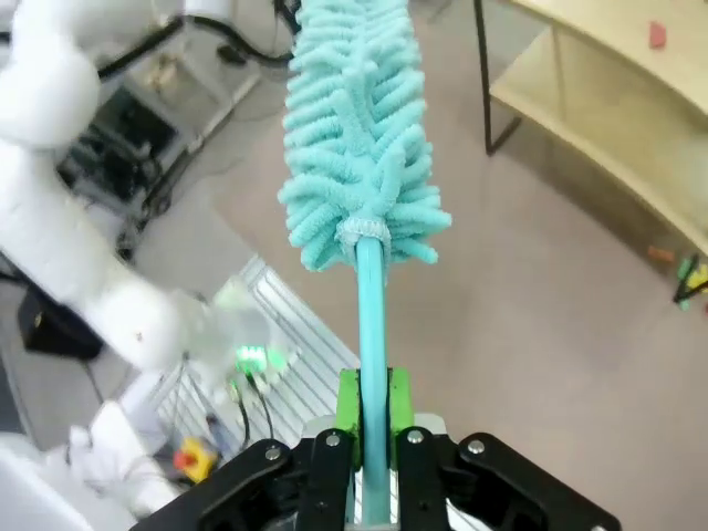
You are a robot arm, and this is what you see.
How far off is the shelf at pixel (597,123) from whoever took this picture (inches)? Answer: 16.7 inches
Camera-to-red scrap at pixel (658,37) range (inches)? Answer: 9.5 inches
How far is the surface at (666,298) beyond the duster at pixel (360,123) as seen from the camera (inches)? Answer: 13.2 inches
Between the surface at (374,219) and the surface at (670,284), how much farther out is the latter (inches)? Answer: 13.5 inches
